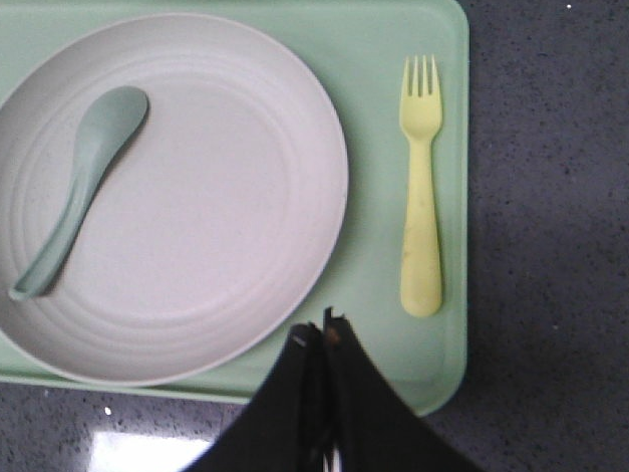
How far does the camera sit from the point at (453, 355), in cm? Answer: 26.5cm
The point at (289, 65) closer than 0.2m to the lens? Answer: no
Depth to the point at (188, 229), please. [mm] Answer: 303mm
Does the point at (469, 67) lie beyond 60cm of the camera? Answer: no
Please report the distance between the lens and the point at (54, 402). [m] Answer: 0.287m
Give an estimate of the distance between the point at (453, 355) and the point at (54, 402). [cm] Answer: 22.6cm
